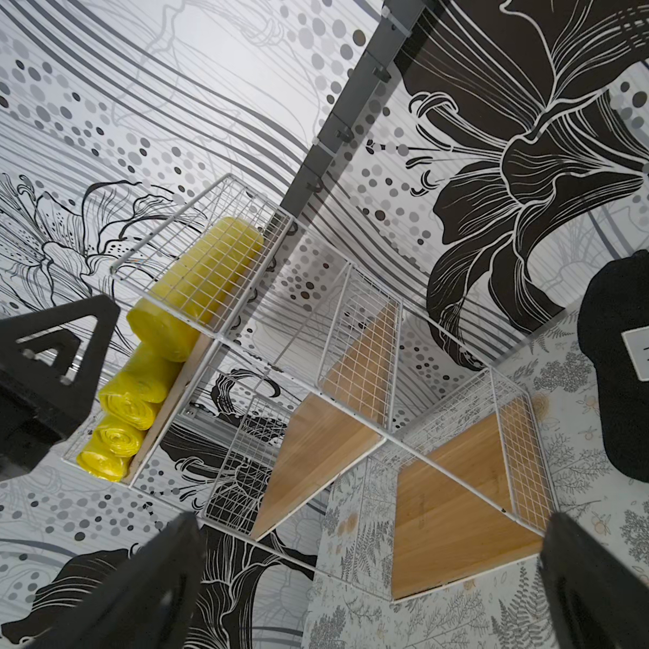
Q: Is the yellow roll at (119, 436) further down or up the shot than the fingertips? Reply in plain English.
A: In the shot, the yellow roll at (119, 436) appears further up.
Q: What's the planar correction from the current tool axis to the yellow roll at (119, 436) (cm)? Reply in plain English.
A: Shift 26.0 cm left and 17.2 cm down.
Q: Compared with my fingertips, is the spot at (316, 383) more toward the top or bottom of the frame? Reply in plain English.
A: The spot at (316, 383) is nearer the top of the frame than the fingertips.
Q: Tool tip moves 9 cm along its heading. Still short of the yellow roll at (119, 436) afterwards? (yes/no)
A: Yes
